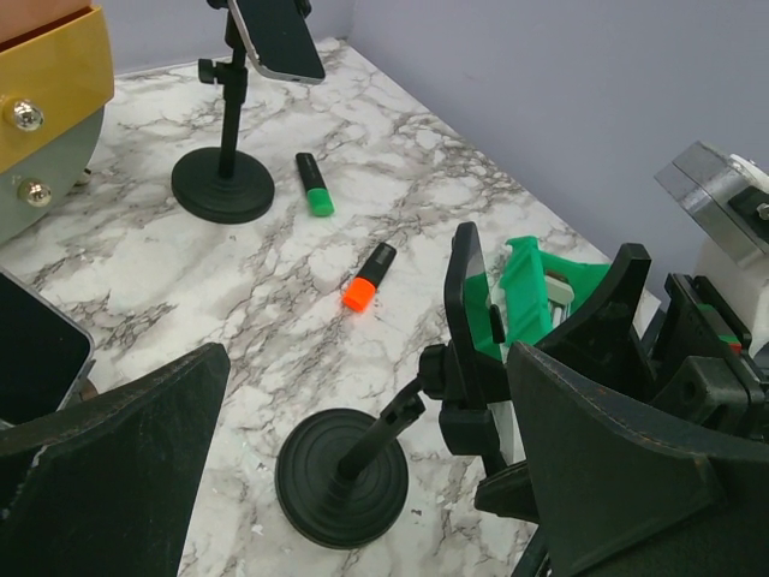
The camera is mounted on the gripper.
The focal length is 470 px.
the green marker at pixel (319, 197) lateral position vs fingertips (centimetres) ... left 7.6
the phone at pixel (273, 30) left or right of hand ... left
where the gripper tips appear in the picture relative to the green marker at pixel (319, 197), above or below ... below
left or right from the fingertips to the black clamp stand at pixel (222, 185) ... left
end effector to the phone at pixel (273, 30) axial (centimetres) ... 30.5
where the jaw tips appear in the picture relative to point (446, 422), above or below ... above
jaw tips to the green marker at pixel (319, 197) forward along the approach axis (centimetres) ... 37.0
